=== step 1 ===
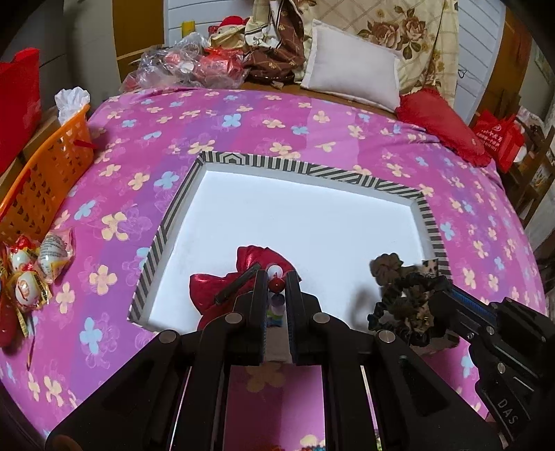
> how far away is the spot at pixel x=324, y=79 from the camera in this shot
It's 633 mm away.
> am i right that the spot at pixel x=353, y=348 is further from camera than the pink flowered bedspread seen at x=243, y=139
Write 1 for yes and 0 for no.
0
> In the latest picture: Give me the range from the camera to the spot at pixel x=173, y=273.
203 mm from the camera.
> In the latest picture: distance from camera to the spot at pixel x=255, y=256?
I'd say 205 mm.
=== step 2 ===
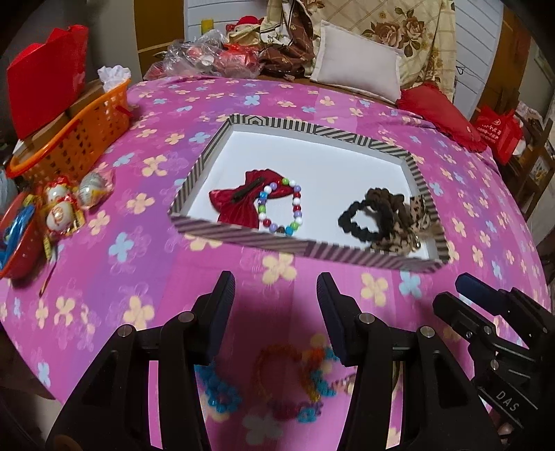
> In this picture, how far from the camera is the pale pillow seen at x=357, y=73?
It's about 664 mm away.
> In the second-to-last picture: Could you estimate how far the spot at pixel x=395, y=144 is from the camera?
403 mm, roughly.
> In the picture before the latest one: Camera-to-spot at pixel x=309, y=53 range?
Looks like 631 mm.
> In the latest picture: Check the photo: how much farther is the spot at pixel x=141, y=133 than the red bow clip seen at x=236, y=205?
The gap is 124 mm.
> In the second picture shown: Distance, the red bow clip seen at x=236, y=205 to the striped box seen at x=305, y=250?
92 mm or so.
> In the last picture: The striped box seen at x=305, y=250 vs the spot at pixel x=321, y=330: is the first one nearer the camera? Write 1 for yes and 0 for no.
0
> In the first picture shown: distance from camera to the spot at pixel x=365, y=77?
I'd say 611 mm.
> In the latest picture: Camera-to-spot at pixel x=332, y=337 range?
83 mm.
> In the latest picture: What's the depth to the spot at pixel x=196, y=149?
307 mm from the camera.
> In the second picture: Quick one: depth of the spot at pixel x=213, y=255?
Somewhere near 220 mm.
